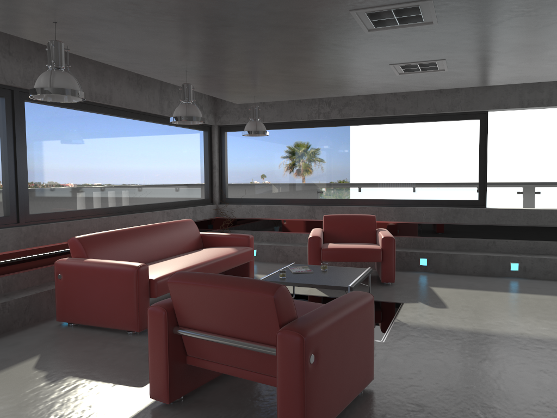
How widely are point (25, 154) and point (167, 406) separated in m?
3.56

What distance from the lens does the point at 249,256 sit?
21.5ft

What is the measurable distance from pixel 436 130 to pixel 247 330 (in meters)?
6.01

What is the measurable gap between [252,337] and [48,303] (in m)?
3.29

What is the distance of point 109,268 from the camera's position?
4.57 m

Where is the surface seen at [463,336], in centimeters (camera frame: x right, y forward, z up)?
(170, 443, -117)

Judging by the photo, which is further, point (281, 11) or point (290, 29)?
point (290, 29)

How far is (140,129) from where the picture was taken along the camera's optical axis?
7.24 m

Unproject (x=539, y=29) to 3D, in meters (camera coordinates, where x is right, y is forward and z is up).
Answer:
(2.11, 3.89, 1.45)

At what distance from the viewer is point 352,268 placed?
18.1 feet

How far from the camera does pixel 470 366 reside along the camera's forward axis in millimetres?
3735

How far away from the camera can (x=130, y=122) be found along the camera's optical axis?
702cm

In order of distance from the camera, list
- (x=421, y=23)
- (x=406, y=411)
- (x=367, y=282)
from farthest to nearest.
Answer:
1. (x=367, y=282)
2. (x=421, y=23)
3. (x=406, y=411)

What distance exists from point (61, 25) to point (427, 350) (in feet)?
12.8

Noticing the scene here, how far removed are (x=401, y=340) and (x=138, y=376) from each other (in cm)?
227

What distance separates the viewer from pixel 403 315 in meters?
5.11

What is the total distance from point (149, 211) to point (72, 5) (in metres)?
4.35

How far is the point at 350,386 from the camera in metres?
3.00

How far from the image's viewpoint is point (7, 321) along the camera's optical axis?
467 centimetres

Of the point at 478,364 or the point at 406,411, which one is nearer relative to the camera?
the point at 406,411

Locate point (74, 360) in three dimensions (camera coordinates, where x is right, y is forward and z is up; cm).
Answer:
(-166, 393, -123)

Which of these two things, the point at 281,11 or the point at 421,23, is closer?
the point at 281,11

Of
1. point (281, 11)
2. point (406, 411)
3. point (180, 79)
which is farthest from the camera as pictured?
point (180, 79)
